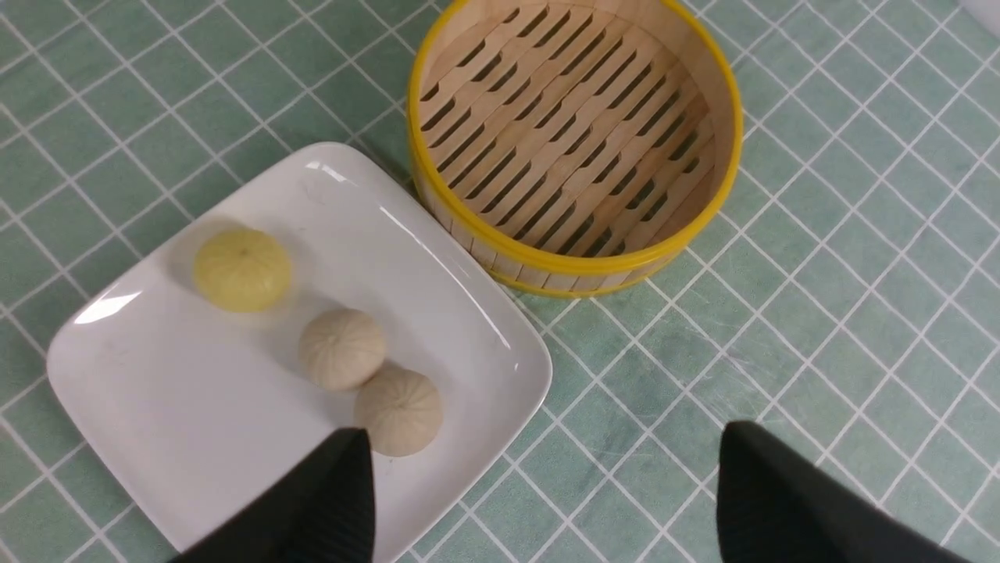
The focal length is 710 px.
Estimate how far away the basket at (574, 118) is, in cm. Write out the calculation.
Actual size ~ 21.6 cm
Edge pixels: (411, 148), (740, 148)
Size in the image = 740 - 411 = 329 px
Depth = focal length * actual size / size in the image = 710 * 21.6 / 329 = 46.6 cm
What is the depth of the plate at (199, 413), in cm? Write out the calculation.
Actual size ~ 24.5 cm
Edge pixels: (178, 233), (430, 526)
Size in the image = sqrt((430 - 178)**2 + (526 - 233)**2) = 386 px
Depth = focal length * actual size / size in the image = 710 * 24.5 / 386 = 45.1 cm
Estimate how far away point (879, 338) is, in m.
0.516
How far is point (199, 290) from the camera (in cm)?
46.0
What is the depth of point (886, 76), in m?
0.587
